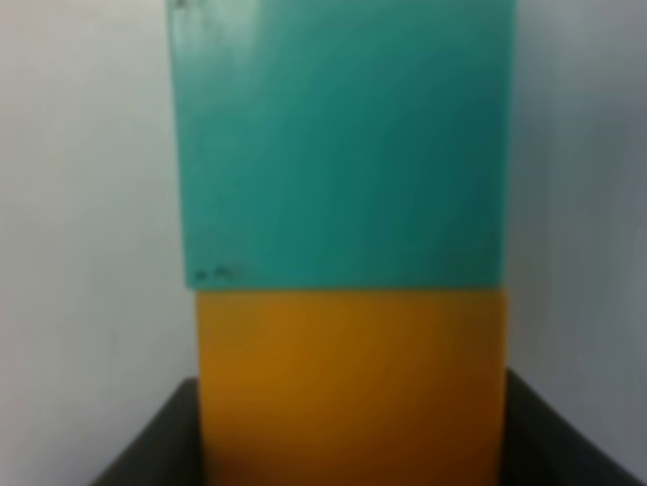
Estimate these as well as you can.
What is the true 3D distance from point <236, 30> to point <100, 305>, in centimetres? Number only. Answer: 5.4
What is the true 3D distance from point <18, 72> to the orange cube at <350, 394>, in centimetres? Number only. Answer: 6.6
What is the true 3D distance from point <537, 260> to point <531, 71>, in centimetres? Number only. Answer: 2.9
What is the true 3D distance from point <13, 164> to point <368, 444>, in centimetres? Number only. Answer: 6.6
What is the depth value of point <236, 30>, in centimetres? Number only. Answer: 8.4
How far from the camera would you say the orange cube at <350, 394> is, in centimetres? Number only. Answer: 10.0
